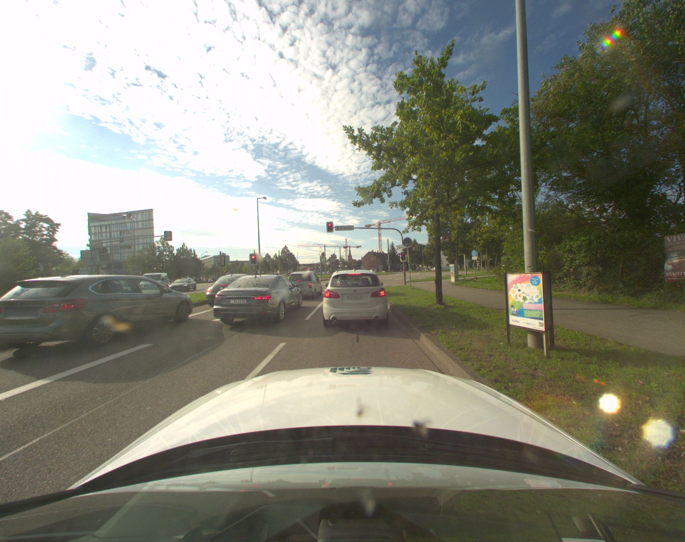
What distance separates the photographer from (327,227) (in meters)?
23.9

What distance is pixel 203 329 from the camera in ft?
22.8

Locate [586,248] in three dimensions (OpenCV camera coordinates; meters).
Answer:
(8.09, -0.69, 8.69)

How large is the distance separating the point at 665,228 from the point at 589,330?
16.8 ft

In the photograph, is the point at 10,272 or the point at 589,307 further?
the point at 10,272

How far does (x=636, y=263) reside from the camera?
740cm

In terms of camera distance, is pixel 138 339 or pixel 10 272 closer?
pixel 138 339

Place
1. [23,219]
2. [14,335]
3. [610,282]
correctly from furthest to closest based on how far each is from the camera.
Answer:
[23,219] → [610,282] → [14,335]

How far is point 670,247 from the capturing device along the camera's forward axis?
6.50 meters

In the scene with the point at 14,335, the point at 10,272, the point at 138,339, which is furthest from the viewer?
the point at 10,272

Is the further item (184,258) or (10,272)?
(184,258)

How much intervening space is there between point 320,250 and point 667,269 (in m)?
35.1

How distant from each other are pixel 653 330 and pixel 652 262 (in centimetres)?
374

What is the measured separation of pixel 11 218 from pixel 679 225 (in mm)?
85881

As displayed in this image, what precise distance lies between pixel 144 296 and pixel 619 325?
36.4ft

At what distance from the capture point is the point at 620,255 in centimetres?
783

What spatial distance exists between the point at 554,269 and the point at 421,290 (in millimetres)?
6182

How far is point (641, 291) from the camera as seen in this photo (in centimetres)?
723

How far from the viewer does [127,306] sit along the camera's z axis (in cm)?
625

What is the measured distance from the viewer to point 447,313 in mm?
7515

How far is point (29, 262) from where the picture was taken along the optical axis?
94.8 feet

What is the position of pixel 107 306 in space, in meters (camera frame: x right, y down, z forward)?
(-5.37, 0.82, 5.75)

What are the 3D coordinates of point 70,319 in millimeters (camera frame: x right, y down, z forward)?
(-5494, 979, 5080)
